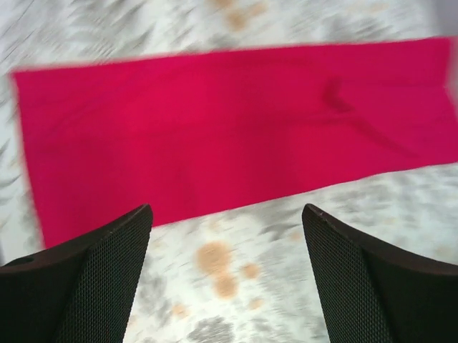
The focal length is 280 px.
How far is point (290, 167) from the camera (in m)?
0.387
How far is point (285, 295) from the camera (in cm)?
38.6
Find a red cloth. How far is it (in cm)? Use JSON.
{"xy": [196, 135], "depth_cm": 35.8}
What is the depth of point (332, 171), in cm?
40.4
